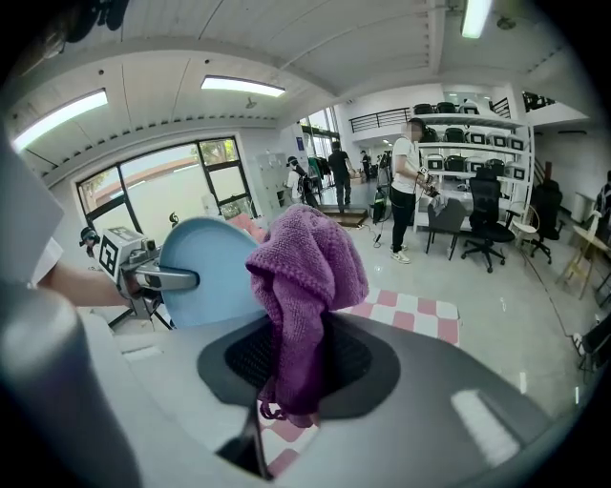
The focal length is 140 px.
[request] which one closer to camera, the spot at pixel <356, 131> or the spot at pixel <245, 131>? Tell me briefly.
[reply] The spot at pixel <245, 131>, by the look of it.
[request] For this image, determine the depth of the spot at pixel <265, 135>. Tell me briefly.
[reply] 358 cm from the camera.
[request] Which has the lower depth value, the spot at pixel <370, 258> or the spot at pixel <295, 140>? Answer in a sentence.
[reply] It looks like the spot at pixel <370, 258> is nearer.
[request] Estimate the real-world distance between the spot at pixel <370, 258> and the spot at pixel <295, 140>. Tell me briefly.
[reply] approx 455 cm
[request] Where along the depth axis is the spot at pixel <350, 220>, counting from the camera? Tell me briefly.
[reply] About 296 cm from the camera.
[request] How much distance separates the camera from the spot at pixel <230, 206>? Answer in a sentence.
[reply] That's 352 cm.
